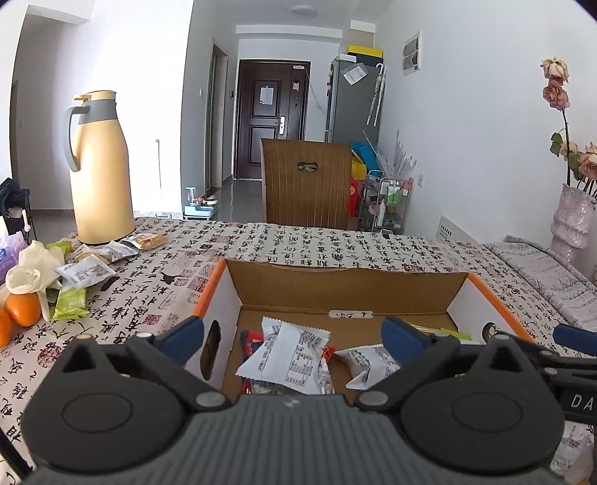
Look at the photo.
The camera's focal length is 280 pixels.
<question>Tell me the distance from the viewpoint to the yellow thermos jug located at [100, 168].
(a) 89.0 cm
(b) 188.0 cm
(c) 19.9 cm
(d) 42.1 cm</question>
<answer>d</answer>
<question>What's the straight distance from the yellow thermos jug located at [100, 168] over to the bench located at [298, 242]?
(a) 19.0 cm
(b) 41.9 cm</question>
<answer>b</answer>
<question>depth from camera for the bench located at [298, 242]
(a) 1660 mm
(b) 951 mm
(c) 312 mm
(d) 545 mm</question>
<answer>d</answer>
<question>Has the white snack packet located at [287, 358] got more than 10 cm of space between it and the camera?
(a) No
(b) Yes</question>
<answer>b</answer>
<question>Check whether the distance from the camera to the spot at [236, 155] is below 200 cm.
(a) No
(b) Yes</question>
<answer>a</answer>
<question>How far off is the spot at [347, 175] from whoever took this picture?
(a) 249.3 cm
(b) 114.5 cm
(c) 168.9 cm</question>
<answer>b</answer>
